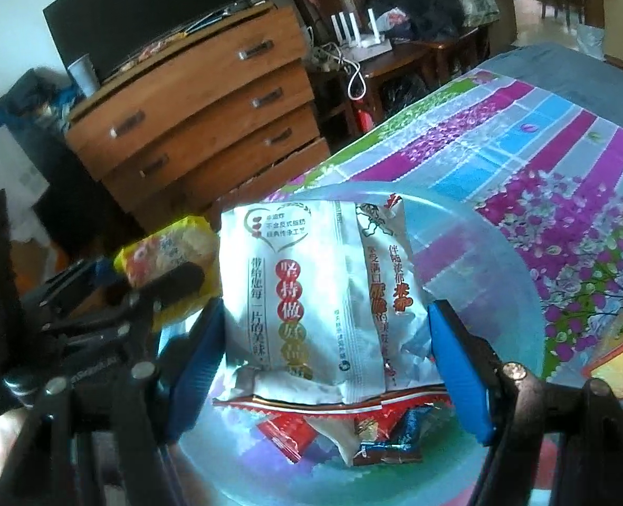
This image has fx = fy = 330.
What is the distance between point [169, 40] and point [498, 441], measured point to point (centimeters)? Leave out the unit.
116.8
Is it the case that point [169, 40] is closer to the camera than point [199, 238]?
nope
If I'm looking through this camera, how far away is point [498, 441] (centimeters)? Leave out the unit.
5.3
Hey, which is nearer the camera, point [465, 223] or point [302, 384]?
point [302, 384]
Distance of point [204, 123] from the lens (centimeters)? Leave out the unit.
94.2
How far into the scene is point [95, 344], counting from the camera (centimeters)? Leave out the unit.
12.5
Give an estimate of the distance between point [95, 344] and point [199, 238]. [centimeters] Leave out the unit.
10.3
